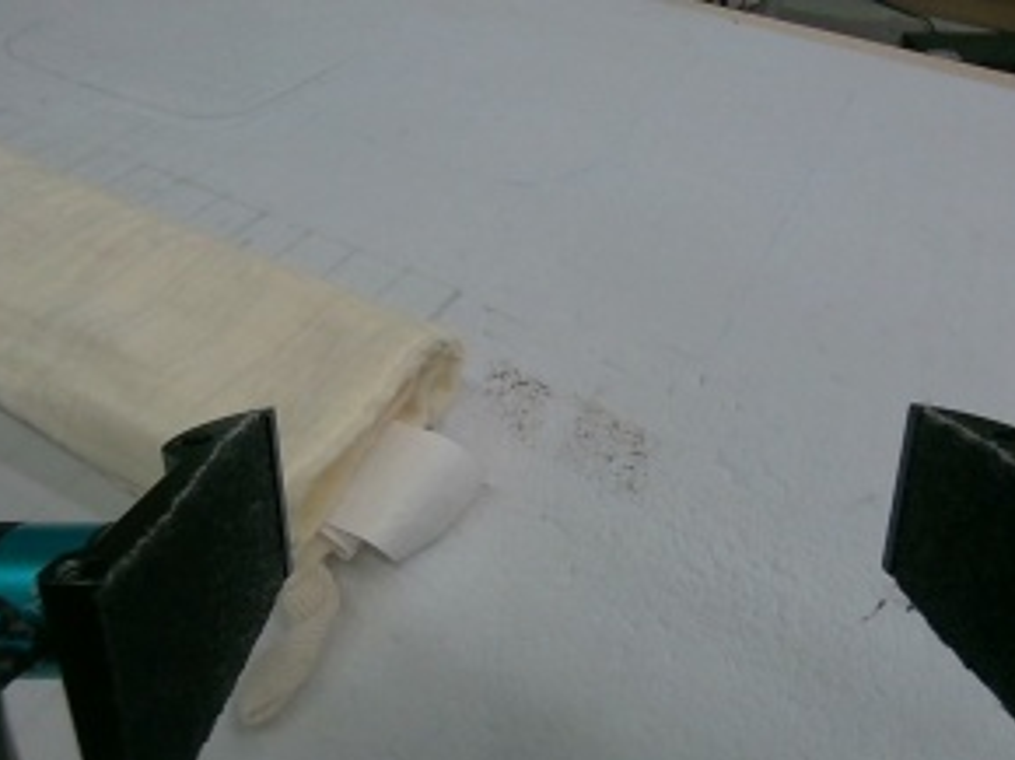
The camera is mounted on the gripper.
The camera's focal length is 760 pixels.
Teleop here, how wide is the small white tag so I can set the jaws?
The real-world width of the small white tag is close to 1.2 inches.
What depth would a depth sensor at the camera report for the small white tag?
From the viewpoint of this photo, the small white tag is 6.5 inches away.
